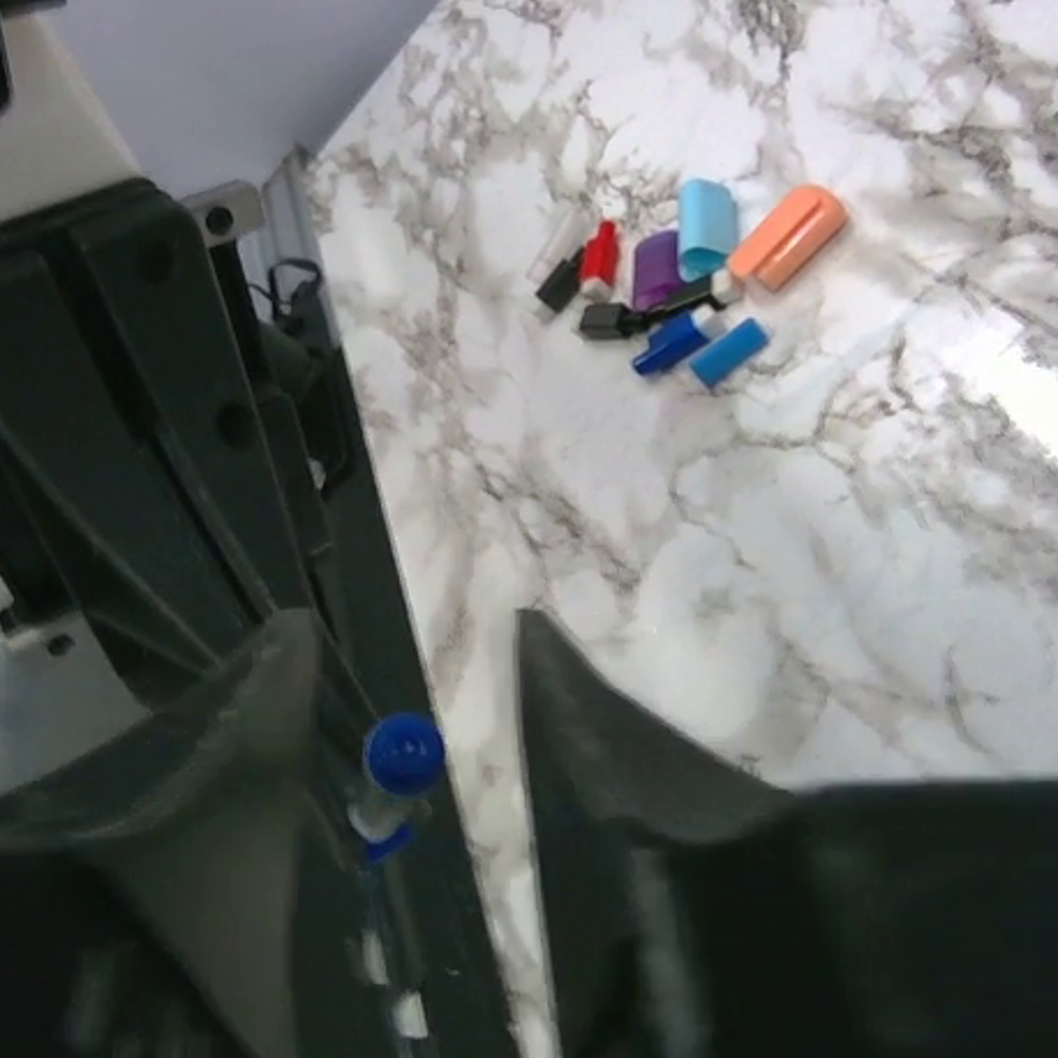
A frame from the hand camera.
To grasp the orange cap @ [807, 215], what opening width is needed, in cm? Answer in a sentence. To grasp the orange cap @ [807, 215], the gripper must open about 2cm.
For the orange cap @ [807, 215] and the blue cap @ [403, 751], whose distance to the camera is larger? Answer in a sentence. When the orange cap @ [807, 215] and the blue cap @ [403, 751] are compared by camera distance, the farther is the orange cap.
